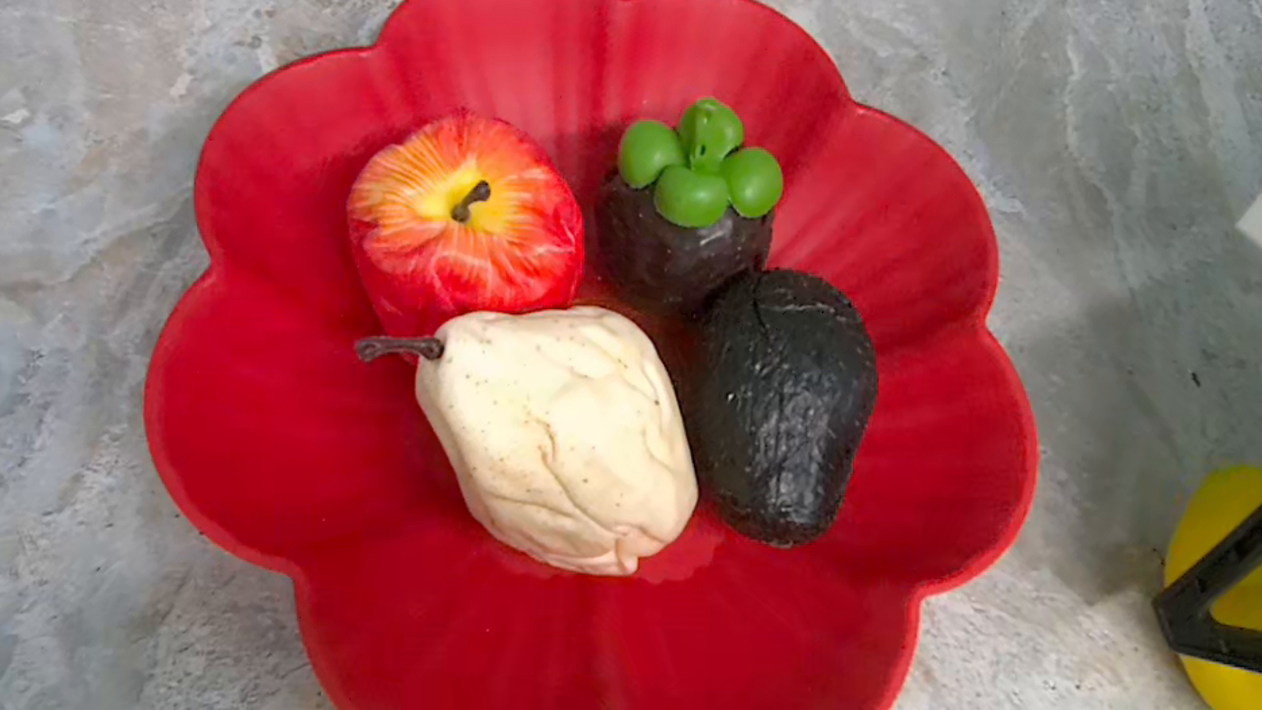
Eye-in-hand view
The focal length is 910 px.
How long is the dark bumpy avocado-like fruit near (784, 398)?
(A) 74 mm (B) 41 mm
A

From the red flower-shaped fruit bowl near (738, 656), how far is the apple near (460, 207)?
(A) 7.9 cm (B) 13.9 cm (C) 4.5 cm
B

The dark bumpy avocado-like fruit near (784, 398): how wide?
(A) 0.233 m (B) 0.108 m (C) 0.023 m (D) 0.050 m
D

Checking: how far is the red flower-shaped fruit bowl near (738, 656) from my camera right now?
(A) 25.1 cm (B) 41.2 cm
A

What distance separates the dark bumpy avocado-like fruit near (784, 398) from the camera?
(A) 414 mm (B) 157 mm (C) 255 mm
C

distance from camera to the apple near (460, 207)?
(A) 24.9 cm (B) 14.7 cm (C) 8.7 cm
A

